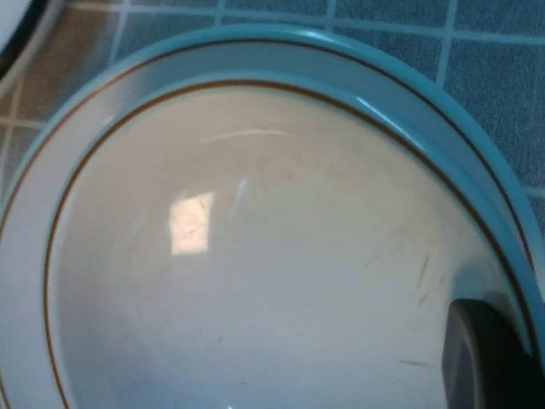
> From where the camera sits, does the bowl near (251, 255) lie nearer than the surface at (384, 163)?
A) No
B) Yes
A
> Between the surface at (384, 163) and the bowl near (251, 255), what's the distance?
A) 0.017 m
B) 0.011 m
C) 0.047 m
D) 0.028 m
C
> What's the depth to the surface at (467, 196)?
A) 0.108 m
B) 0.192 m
A
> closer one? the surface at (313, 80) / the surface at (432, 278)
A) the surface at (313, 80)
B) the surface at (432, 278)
B
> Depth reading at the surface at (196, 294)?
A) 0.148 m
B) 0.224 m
A
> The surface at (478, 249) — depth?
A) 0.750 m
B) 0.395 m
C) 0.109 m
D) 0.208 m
C
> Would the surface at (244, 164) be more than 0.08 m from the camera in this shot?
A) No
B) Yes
B
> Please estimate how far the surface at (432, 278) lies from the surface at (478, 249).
0.016 m
